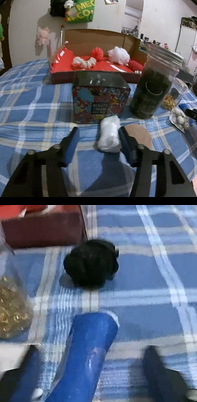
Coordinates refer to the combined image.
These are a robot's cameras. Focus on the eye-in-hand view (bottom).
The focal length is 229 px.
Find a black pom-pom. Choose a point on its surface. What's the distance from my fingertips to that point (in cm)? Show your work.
Where the fingertips would meet: pixel (92, 355), depth ≈ 12.9 cm
Black pom-pom: pixel (90, 264), depth ≈ 16.4 cm
Ahead = object depth − fingertip depth = 16.4 − 12.9 = 3.5 cm
Right of the fingertips ≈ -0.1 cm
Down from the fingertips ≈ -5.7 cm
Total distance = √(ahead² + right² + down²) = √(3.5² + (-0.1)² + (-5.7)²) = 6.7 cm
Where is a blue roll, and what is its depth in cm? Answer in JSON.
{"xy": [81, 371], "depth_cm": 11.3}
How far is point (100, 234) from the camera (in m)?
0.237
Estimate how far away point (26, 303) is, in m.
0.152
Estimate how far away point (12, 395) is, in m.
0.076
